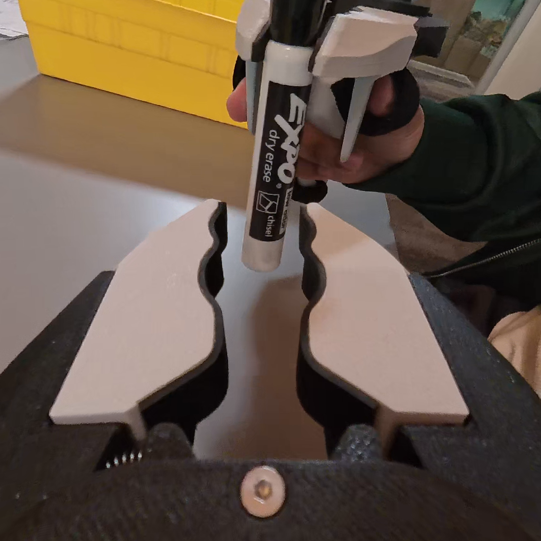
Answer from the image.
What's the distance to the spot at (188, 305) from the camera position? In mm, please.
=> Close to 86 millimetres.
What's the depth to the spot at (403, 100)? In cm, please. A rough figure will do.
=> Estimated at 17 centimetres.
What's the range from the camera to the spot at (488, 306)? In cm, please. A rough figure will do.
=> Looks like 38 centimetres.
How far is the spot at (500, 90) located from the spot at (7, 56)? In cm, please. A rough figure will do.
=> About 390 centimetres, straight-line.
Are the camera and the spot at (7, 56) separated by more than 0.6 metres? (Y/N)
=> N.
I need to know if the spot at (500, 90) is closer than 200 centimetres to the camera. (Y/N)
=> N.
